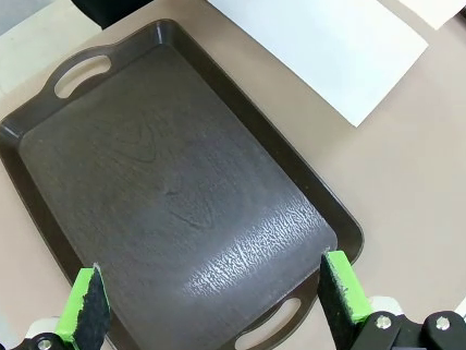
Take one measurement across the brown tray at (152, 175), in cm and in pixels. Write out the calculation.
Real size ≈ 29.0 cm
Opposite edges: (69, 279), (272, 126)
Apparent size = √((272 - 69)² + (279 - 126)²) = 254 px
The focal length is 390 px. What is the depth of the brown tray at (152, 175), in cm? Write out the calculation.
Depth = focal length × real size / apparent size = 390 × 29.0 / 254 = 44.5 cm
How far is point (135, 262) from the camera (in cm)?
42.3
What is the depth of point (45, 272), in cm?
42.9
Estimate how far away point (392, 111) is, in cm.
48.1
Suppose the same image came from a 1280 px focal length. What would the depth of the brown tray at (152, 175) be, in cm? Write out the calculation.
Depth = focal length × real size / apparent size = 1280 × 29.0 / 254 = 146.1 cm
